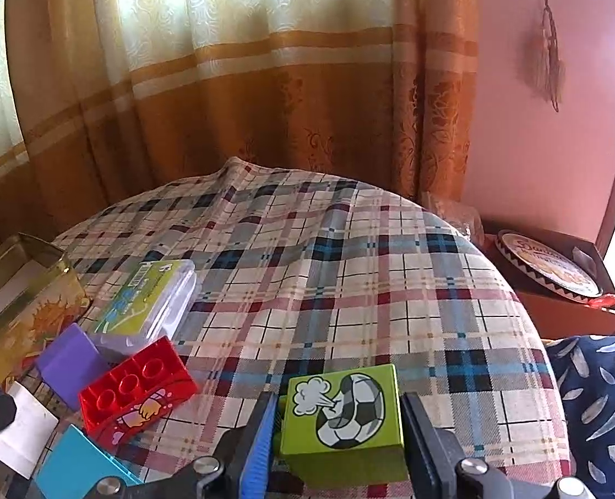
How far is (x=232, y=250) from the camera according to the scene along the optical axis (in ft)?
0.899

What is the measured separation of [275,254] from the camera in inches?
10.14

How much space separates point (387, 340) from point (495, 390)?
0.061m

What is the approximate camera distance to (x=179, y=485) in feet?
0.198

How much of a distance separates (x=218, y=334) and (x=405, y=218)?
165 millimetres

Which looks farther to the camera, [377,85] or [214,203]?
[377,85]

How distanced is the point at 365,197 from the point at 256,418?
24.0cm

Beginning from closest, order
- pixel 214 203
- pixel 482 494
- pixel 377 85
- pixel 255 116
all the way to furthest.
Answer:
pixel 482 494 < pixel 214 203 < pixel 377 85 < pixel 255 116

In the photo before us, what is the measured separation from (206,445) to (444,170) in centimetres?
54.6

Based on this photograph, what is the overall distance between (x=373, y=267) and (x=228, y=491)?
0.173m

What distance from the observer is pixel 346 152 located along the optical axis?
63.6cm

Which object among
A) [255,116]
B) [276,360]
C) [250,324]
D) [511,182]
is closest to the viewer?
[276,360]

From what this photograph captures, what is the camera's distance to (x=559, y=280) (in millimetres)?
489

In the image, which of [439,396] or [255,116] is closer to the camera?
[439,396]

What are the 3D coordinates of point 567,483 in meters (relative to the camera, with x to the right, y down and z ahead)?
(0.061, 0.052, 0.047)

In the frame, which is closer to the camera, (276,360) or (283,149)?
(276,360)

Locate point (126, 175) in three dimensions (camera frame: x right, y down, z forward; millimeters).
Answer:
(-427, -191, 710)

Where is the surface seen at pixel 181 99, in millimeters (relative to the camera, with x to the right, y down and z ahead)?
(-256, -314, 609)

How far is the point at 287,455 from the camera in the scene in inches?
3.44

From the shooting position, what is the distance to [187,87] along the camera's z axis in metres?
0.596

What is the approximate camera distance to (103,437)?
0.413ft

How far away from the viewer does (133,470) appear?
12.3 cm

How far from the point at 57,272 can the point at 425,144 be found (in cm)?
53.8
